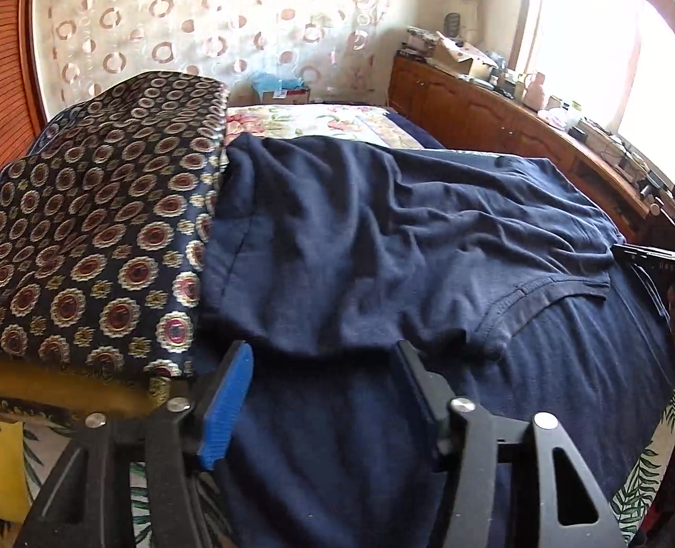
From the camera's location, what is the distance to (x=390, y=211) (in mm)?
202

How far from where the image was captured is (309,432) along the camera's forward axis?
113mm

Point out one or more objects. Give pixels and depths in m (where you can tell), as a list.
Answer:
- neckline [535, 293]: 0.189 m
- dark patterned cushion [87, 250]
- navy blue T-shirt [400, 250]: 0.187 m

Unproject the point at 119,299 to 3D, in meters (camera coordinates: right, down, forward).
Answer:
(-0.078, 0.009, 0.087)

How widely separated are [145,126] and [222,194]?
0.084 meters

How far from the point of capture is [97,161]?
126mm

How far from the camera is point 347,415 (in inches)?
4.80

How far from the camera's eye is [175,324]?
95mm

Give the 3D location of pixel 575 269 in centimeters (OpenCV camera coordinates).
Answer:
(23.0, -0.5, 22.1)

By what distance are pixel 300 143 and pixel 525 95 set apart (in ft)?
5.462

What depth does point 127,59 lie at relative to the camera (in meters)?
1.038

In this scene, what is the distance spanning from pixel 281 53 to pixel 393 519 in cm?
199.3

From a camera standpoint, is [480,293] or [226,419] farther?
[480,293]

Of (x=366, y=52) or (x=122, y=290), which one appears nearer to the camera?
(x=122, y=290)

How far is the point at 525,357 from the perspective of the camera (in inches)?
6.14

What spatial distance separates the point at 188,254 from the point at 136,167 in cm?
7.5

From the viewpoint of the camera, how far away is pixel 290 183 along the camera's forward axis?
18.3cm

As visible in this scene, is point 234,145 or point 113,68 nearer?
point 234,145
